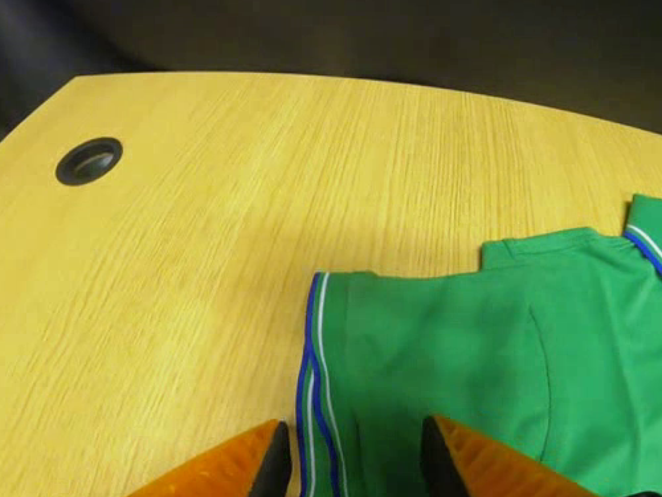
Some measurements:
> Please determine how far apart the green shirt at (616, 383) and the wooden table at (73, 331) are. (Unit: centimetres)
25.8
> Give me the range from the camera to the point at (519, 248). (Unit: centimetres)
20.5
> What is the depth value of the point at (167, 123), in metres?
0.290
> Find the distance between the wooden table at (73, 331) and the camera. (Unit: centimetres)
18.0
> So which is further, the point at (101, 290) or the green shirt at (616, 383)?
point at (101, 290)
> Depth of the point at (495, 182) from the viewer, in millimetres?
241
